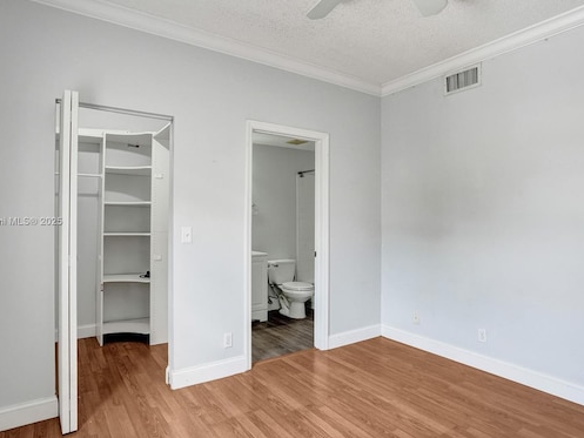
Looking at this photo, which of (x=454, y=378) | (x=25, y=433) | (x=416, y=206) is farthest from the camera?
(x=416, y=206)

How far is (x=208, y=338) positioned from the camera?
2845mm

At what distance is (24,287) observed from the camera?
86.0 inches

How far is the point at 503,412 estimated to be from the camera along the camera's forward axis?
7.81 ft

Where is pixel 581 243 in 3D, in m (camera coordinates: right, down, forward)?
(2.06, 0.18, 2.54)

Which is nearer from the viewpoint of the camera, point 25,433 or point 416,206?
point 25,433

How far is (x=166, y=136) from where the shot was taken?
349 cm

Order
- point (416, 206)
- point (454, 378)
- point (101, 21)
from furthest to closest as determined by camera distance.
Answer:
point (416, 206), point (454, 378), point (101, 21)

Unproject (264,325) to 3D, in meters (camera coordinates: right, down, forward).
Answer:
(-0.34, 1.33, 4.38)

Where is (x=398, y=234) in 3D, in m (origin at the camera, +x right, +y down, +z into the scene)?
(1.16, 0.17, 3.84)

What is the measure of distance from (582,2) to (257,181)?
13.1 feet

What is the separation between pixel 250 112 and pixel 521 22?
219cm

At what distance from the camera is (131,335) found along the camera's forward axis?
148 inches

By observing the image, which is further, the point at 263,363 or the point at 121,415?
the point at 263,363

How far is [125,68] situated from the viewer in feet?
8.29

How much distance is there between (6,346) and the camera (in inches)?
83.7

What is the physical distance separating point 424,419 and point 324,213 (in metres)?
1.94

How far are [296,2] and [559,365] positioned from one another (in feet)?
10.6

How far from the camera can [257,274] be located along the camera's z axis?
451cm

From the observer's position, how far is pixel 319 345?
11.7 feet

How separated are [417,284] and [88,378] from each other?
122 inches

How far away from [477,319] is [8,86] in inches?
154
